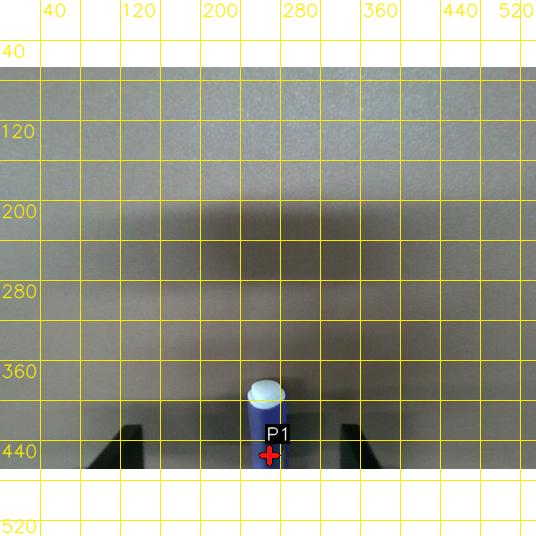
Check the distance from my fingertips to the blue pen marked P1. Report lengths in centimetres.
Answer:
1.9 centimetres
